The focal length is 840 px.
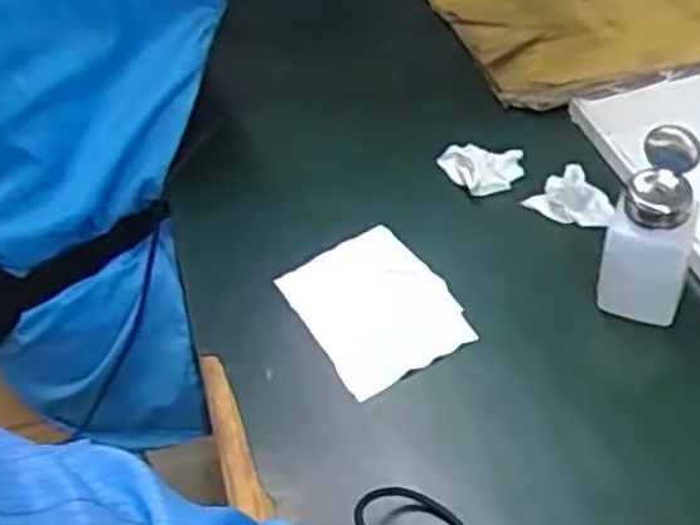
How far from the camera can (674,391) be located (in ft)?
1.689

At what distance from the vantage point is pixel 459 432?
525 mm

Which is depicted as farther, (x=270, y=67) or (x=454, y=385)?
(x=270, y=67)

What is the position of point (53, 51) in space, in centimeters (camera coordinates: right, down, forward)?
(-22.7, -16.2, 65.3)

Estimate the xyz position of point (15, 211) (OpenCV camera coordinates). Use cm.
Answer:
(-27.8, -4.3, 71.3)

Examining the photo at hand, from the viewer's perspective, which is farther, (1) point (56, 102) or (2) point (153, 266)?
(2) point (153, 266)

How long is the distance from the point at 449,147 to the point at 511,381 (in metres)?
0.226

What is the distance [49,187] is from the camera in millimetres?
705

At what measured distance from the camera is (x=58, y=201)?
28.05 inches

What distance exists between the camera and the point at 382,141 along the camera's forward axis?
0.733 m

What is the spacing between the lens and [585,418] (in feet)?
1.698

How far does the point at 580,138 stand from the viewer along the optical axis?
677 mm

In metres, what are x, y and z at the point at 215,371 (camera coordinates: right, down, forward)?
(-0.092, 0.075, 0.579)

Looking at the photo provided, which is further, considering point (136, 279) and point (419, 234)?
point (136, 279)

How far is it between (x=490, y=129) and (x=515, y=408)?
26.6 centimetres

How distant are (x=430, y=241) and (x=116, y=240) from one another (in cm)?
28.6

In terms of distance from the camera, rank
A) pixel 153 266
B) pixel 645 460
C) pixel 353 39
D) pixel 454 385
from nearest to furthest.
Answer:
pixel 645 460 → pixel 454 385 → pixel 153 266 → pixel 353 39

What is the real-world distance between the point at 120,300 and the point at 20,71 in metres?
0.219

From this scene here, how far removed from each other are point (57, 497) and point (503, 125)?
0.489 metres

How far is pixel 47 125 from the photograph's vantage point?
68.3cm

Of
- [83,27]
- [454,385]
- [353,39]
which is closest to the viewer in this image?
[454,385]

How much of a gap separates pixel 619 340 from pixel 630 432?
73mm

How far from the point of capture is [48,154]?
694 millimetres
